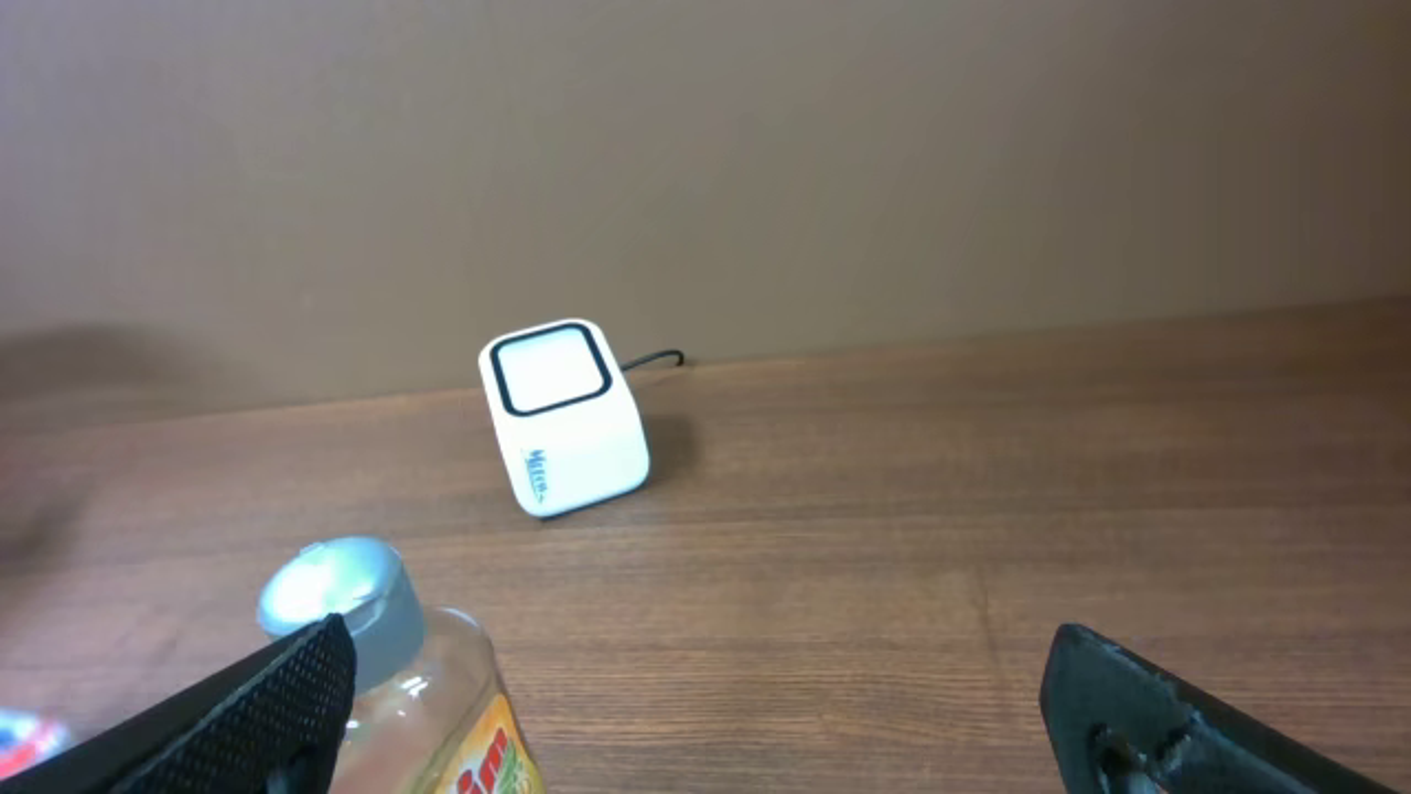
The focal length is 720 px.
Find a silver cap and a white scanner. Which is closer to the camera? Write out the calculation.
Silver cap: at (345, 576), depth: about 16.0 cm
White scanner: at (565, 415), depth: about 45.1 cm
Depths: 16.0 < 45.1
Closer: silver cap
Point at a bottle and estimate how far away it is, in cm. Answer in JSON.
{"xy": [433, 739], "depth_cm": 16.9}
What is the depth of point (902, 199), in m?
0.55
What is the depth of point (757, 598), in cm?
36.5
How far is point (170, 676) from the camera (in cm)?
38.1
